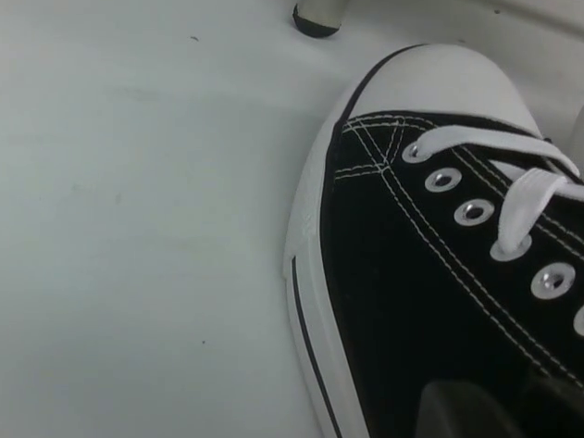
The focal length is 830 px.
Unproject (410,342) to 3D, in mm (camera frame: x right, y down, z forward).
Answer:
(30, 32, 221)

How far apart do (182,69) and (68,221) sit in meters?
0.102

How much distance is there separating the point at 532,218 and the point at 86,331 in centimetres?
12.6

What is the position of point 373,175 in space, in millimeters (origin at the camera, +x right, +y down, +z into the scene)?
(25, -13, 267)

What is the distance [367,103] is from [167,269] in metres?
0.089

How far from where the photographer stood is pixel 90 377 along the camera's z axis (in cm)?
23.1

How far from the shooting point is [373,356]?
0.228 metres

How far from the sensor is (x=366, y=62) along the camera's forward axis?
393 millimetres

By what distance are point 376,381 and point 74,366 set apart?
0.084 meters

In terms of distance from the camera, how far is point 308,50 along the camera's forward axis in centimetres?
38.3

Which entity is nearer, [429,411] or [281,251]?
[429,411]

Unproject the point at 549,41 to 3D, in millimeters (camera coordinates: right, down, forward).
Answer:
(134, -94, 470)

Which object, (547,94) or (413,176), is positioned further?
(547,94)

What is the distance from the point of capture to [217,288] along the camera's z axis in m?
0.270

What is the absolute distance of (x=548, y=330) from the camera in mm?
197

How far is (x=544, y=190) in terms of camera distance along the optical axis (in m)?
0.230

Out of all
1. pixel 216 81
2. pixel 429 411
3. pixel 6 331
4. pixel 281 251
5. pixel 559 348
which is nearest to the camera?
pixel 429 411

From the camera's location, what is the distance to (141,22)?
1.166 ft

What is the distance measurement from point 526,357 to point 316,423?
75mm

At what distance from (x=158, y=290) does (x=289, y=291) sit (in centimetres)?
4.3

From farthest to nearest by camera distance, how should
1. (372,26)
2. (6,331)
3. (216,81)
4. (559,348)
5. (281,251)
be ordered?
(372,26) > (216,81) > (281,251) > (6,331) > (559,348)

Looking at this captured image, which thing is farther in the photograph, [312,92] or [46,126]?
[312,92]

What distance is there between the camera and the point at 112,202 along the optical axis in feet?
0.915
